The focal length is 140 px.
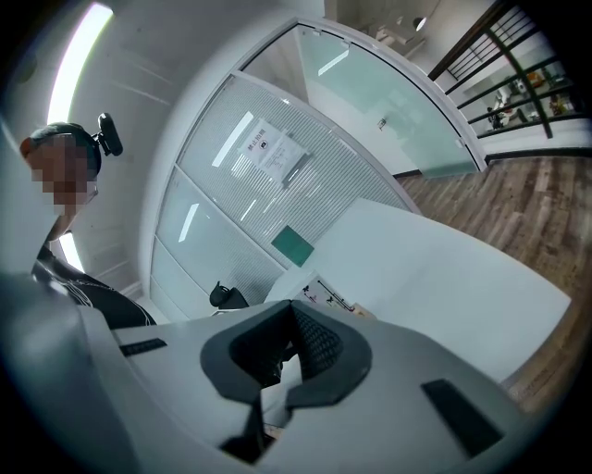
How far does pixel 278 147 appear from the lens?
37.29 inches

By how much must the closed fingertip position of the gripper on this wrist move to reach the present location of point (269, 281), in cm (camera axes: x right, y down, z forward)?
(-23.6, 41.7, 120.4)

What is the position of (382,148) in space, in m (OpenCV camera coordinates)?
(1.463, -1.417, 1.883)

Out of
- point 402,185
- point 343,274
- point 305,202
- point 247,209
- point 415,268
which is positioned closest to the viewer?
point 415,268

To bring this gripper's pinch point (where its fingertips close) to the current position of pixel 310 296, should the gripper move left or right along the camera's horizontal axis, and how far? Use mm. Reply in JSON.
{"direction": "right", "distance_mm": 32}

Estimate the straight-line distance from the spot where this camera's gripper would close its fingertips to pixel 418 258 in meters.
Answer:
0.265

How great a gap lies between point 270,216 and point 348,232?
26.88 inches

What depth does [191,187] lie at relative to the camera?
3.962 feet

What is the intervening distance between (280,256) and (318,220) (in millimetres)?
456

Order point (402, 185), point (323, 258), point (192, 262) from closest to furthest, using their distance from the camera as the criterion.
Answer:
point (323, 258), point (192, 262), point (402, 185)

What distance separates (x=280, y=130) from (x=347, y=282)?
109.8 cm

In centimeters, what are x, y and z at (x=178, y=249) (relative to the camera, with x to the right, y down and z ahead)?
(-146.1, 19.9, 146.7)

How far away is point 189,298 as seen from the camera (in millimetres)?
1702

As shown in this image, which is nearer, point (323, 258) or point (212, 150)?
point (323, 258)

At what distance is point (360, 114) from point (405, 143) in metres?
0.759

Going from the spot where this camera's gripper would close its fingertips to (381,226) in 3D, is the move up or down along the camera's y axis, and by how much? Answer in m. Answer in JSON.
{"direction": "up", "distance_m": 0.077}

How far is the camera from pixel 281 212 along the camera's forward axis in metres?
1.103

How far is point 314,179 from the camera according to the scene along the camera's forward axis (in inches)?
38.99

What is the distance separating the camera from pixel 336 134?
0.865 meters

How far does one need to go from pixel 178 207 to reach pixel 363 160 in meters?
1.893

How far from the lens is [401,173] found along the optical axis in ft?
6.964

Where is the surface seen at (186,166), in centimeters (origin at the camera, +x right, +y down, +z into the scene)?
(-112.3, -70.3, 115.3)

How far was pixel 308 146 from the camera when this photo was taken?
0.930 meters

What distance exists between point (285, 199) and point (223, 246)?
79.0 centimetres

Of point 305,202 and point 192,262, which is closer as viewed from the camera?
point 305,202

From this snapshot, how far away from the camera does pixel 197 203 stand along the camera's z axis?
1.238 m
